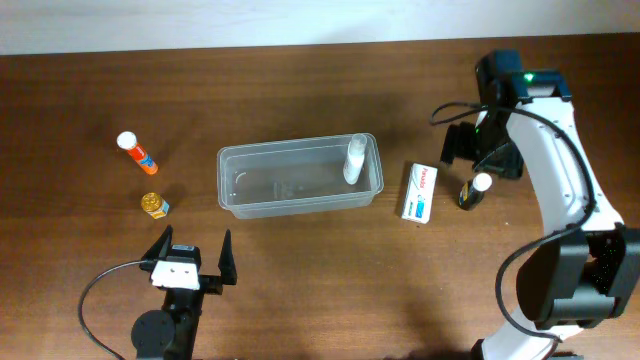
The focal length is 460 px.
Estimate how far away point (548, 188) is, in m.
0.503
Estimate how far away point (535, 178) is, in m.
0.533
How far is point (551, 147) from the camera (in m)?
0.513
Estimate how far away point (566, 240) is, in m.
0.444
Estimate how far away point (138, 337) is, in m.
0.588
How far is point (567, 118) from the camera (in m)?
0.536
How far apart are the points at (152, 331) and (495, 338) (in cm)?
47.5
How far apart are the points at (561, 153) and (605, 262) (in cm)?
12.7
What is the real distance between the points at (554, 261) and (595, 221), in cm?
6.0
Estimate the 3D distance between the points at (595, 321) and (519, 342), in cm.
11.0
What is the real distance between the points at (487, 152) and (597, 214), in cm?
25.4
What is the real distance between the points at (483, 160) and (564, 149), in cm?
22.1
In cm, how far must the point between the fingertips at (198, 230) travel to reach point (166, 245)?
5.7
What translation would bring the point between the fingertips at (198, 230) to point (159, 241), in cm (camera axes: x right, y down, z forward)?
-5.5, 1.4, -3.0
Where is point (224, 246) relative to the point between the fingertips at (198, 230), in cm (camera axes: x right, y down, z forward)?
5.0, 2.2, -3.4
